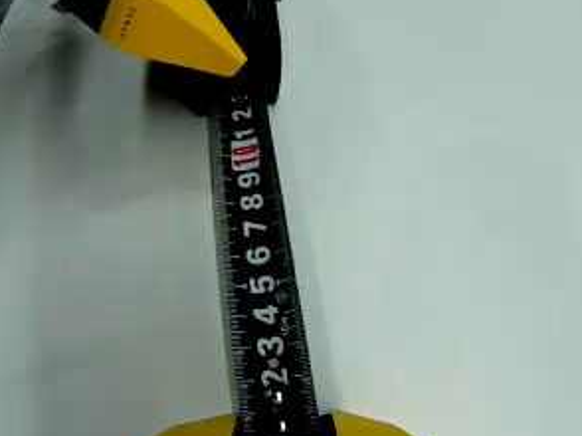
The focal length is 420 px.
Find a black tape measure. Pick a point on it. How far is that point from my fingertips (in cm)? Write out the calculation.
Where the fingertips would meet: at (295, 400), depth ~ 12.5 cm
Black tape measure: at (276, 405), depth ~ 10.5 cm
Ahead = object depth - fingertip depth = 10.5 - 12.5 = -2.0 cm
Right of the fingertips ~ -0.6 cm
Down from the fingertips ~ -0.8 cm
Total distance = sqrt(ahead**2 + right**2 + down**2) = sqrt((-2.0)**2 + (-0.6)**2 + (-0.8)**2) = 2.2 cm
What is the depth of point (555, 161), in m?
0.155
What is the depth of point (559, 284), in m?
0.134
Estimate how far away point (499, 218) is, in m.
0.147
